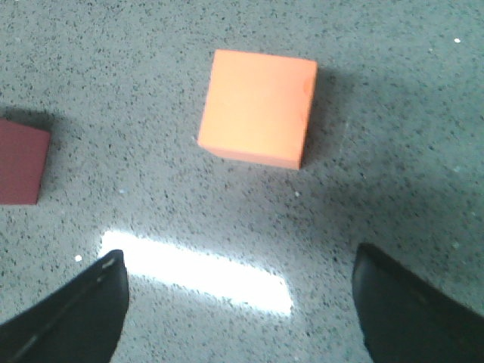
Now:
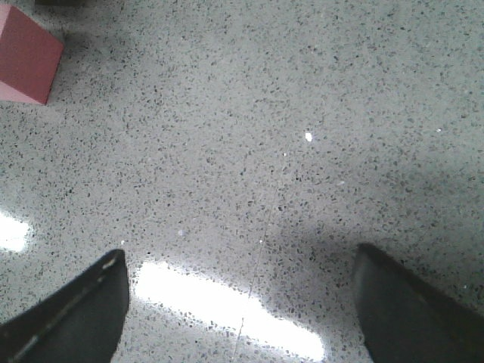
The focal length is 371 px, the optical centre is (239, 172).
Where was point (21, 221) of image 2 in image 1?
hidden
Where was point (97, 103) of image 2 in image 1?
[98, 207]
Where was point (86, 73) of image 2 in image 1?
[82, 170]
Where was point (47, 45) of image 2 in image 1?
[33, 142]
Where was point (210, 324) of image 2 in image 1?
out of view
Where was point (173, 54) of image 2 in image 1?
[182, 155]
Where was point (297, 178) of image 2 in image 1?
[323, 304]
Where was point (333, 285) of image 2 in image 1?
out of view
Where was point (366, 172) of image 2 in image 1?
hidden
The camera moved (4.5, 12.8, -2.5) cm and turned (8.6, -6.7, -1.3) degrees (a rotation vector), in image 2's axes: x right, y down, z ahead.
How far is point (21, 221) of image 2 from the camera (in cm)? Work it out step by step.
In image 1: hidden, so can't triangulate
Depth by eye ≈ 31.2 cm
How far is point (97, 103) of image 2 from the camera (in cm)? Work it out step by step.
In image 1: (98, 207)
Lens distortion: small
Corrected for the turn = (98, 207) rotated by (-8.6, 6.7, 1.3) degrees = (142, 259)
Shift in y = 259 - 103 = 156 px
Pixels from centre = 259 - 172 = 87 px
Depth = (focal length × move down - pixels from centre × move ahead) / shift = (371 × 12.8 - 87 × (-2.5)) / 156 = (4748.8 - (-217.5)) / 156 = 4966.3 / 156 = 31.8 cm
